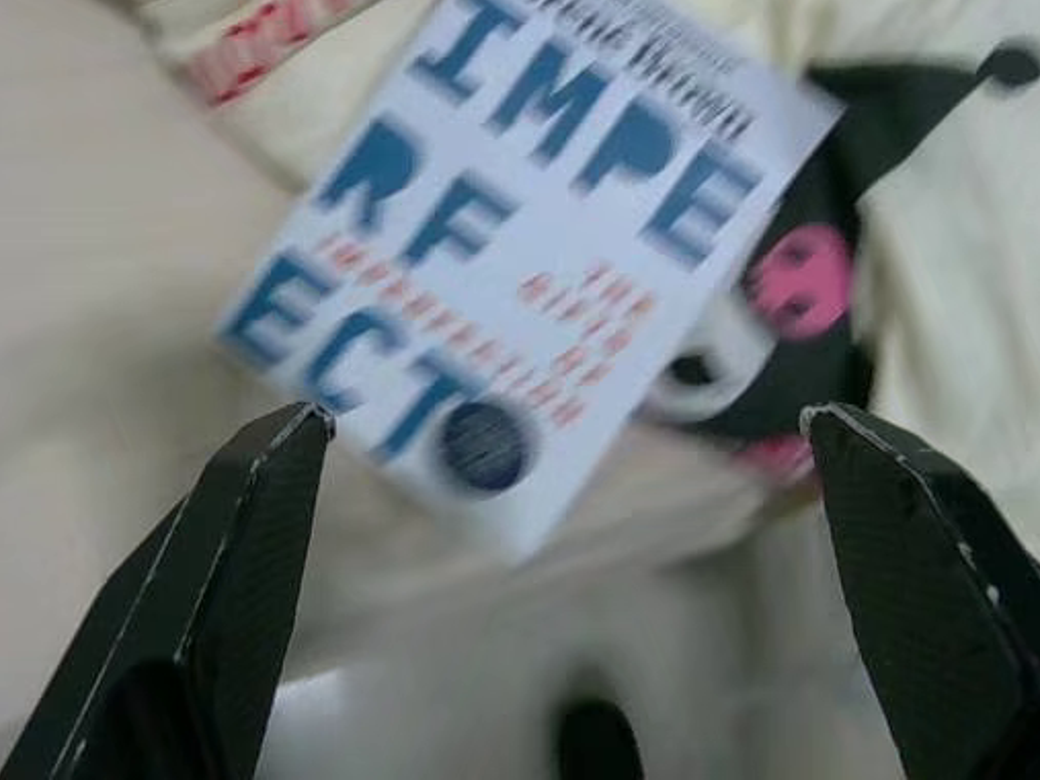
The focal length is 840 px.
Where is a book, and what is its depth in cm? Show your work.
Location: (532, 218)
Endpoints: (370, 455), (677, 11)
Apparent size = sqrt((677 - 370)**2 + (455 - 11)**2) = 540 px
Real size ~ 19.4 cm
Depth = focal length * real size / apparent size = 840 * 19.4 / 540 = 30.2 cm
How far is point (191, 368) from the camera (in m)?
0.300
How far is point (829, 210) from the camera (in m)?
0.308
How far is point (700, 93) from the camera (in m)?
0.304
